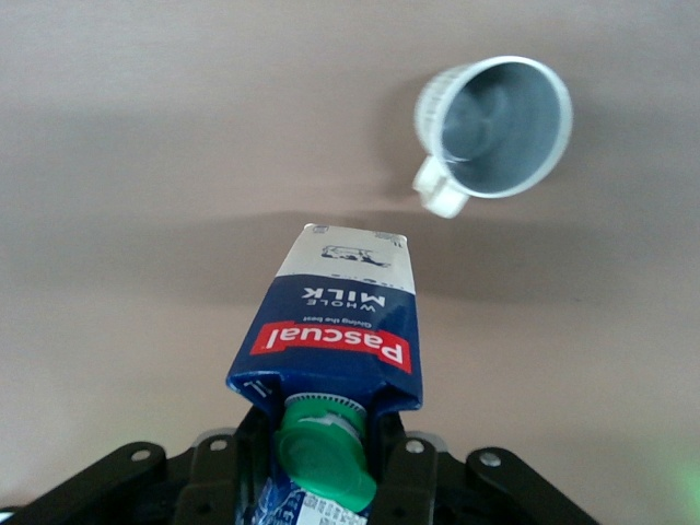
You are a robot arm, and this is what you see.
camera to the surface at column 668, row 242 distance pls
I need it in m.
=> 0.385 meters
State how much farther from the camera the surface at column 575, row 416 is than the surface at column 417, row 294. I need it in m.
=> 0.065 meters
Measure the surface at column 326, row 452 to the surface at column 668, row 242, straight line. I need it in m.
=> 0.399 meters
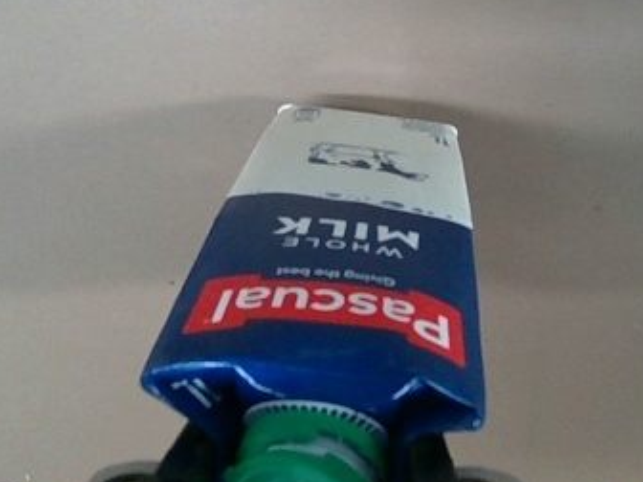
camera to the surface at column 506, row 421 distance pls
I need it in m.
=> 0.406 meters
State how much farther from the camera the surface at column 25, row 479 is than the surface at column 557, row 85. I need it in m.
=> 0.109 meters
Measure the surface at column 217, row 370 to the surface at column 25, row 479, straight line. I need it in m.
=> 0.355 meters
